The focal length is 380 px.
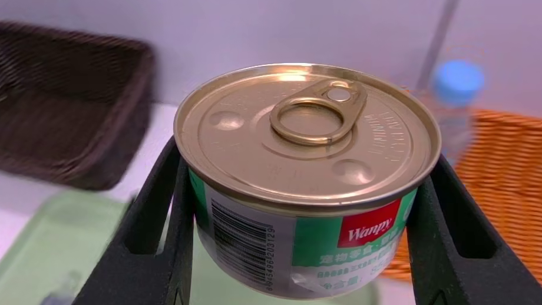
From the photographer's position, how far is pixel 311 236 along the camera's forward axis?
3.45 inches

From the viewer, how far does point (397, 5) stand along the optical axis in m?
0.337

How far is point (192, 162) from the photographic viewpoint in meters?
0.093

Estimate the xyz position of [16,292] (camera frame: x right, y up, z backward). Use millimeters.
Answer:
(-260, -143, -380)

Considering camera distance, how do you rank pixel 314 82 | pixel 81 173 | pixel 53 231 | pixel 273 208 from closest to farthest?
pixel 273 208 → pixel 314 82 → pixel 81 173 → pixel 53 231

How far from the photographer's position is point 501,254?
8.1 centimetres

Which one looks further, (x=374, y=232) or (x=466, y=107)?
(x=466, y=107)

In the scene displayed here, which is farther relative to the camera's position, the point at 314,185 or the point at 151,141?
the point at 151,141

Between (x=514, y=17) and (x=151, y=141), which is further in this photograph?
(x=151, y=141)

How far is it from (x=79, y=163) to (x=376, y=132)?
326mm

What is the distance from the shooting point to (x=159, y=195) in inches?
4.01

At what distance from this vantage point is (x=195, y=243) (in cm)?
40.3

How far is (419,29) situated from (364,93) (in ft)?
0.893

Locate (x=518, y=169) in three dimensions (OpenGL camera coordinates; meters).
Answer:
(0.260, -0.018, -0.407)

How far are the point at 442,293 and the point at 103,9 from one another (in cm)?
46.8

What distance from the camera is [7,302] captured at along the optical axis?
374mm

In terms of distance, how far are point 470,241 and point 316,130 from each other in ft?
0.151

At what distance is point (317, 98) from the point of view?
112mm

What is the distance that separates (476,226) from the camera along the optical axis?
3.55 inches

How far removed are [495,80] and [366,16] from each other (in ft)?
0.448

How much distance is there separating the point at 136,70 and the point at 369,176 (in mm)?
401

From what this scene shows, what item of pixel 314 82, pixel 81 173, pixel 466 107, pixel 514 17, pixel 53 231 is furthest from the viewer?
pixel 53 231

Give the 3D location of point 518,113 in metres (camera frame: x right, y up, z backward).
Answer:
(0.246, 0.039, -0.385)
